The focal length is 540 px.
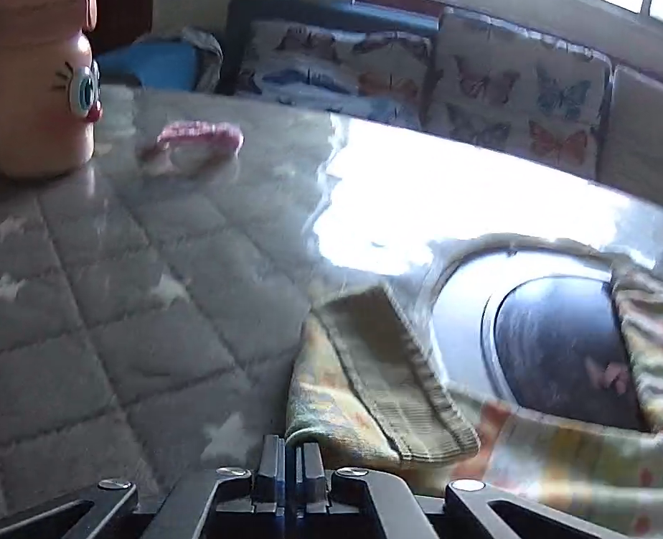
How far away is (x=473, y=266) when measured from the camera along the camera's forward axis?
336 millimetres

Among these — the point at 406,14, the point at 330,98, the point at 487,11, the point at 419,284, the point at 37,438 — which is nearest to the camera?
the point at 37,438

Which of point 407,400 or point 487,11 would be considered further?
point 487,11

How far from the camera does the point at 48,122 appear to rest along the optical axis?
0.328 metres

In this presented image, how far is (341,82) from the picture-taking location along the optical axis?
1.624 m

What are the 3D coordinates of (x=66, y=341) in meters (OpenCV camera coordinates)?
(-0.119, 0.031, 0.218)

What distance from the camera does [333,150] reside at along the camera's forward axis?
0.469 m

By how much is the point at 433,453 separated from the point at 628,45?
2.724 meters

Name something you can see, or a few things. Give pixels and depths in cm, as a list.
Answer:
- table (56, 318): 22.8 cm
- garment (382, 382): 20.8 cm

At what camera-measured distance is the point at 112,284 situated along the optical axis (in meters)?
0.258

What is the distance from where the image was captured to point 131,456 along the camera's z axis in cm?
17.4

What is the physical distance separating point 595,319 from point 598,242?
0.124 metres

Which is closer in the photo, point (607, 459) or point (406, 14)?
point (607, 459)

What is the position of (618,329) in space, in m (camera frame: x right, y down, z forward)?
(0.186, 0.034, 0.307)

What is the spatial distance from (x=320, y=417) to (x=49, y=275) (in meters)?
0.172

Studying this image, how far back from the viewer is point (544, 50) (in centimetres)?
155.5

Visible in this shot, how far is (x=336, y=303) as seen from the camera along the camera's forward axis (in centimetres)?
25.7

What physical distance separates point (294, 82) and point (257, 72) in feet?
0.448
